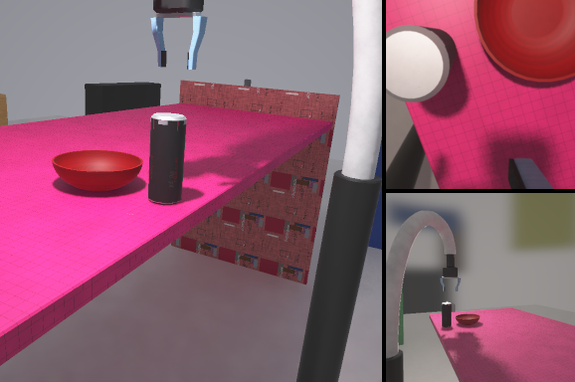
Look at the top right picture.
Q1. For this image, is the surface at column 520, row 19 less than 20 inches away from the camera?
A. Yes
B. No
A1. A

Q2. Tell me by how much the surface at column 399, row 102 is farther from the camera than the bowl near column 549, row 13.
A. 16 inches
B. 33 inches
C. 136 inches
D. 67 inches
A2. B

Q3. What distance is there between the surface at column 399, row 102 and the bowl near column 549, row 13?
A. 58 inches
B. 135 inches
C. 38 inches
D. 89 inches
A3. C

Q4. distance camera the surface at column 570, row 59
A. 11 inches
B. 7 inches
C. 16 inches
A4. A

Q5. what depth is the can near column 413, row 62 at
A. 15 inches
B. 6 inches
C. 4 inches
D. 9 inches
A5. B

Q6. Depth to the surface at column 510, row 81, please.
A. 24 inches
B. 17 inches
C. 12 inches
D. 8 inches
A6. C

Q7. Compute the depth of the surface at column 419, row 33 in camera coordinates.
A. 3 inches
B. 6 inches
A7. B

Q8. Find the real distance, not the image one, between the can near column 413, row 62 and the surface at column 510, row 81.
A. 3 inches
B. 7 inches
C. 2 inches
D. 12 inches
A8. B

